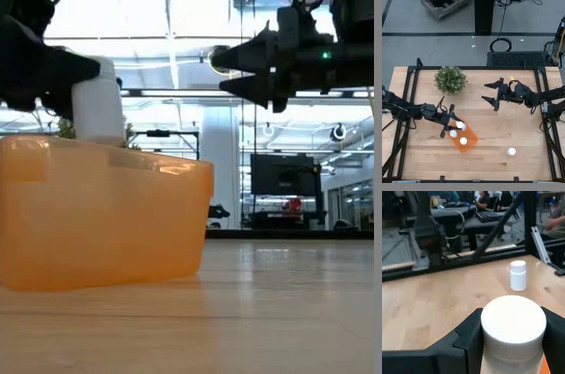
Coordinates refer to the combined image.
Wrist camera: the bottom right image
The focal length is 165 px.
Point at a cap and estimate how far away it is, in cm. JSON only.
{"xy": [513, 324], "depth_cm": 8.4}
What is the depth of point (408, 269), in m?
0.57
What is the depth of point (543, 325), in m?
0.08
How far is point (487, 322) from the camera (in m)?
0.09
